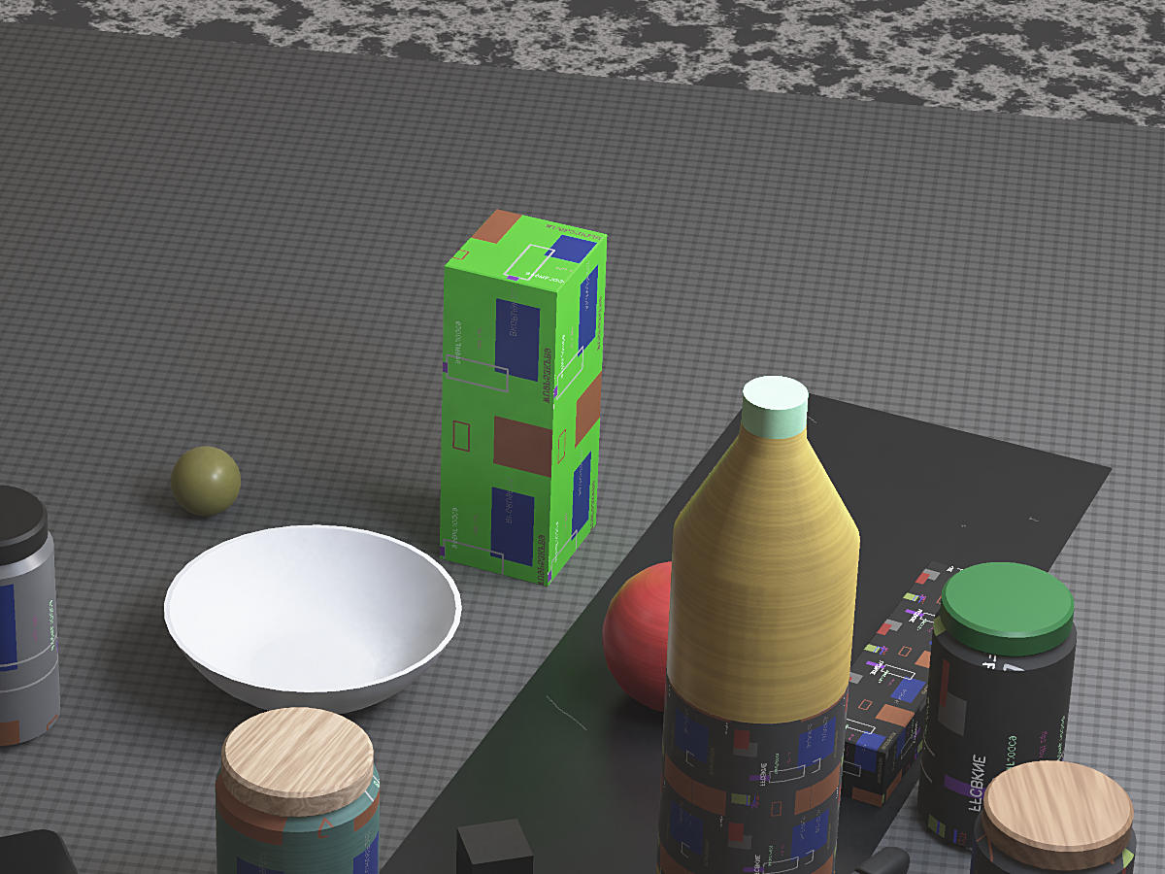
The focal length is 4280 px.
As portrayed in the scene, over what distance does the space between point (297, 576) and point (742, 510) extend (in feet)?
1.451

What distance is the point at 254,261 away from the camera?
269.0cm

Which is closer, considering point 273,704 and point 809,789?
point 809,789

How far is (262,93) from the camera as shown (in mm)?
2884

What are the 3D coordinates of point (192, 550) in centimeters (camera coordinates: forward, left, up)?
(240.9, 22.0, -6.4)

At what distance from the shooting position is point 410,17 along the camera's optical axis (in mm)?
4482

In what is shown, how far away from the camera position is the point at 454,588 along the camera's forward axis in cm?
230.6

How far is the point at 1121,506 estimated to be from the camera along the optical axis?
247.8 centimetres

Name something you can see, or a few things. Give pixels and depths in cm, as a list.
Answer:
- ball (205, 481): 241.4 cm

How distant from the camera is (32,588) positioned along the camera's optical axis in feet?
7.202

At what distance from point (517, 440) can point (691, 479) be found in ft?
0.568

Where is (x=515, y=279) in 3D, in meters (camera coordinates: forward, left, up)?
(2.297, 0.036, 0.085)

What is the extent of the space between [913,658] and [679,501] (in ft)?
0.787

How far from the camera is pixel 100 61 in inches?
114.82

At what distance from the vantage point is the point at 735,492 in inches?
77.88

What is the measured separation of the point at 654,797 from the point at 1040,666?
22.4 cm

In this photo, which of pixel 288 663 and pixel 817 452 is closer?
pixel 288 663

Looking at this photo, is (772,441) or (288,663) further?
(288,663)
